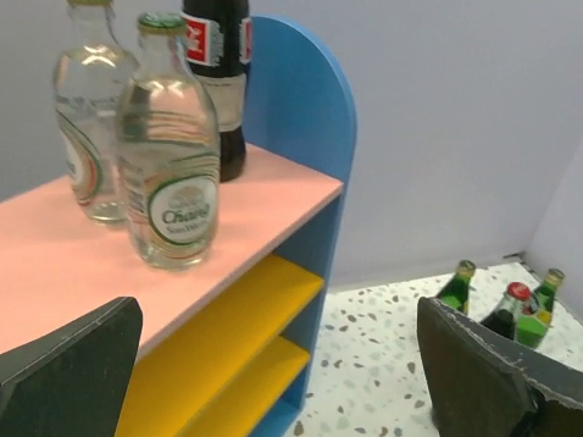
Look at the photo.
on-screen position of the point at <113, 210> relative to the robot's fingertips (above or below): above
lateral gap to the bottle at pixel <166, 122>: left: 0.070 m
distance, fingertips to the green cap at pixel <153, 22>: 0.190 m
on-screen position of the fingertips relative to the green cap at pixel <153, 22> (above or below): below
